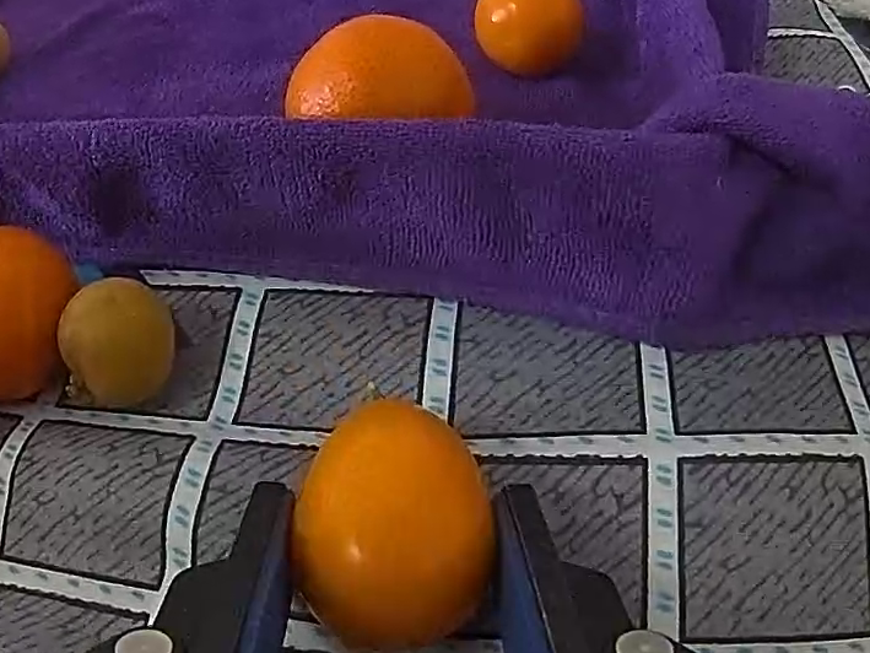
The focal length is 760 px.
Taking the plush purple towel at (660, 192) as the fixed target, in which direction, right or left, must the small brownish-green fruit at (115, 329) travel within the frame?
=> right
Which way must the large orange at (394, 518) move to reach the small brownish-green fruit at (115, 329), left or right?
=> left
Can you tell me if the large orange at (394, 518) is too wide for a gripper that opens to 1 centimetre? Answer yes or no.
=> Yes.
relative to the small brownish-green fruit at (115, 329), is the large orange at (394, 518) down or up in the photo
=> down
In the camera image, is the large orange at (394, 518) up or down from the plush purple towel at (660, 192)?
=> down
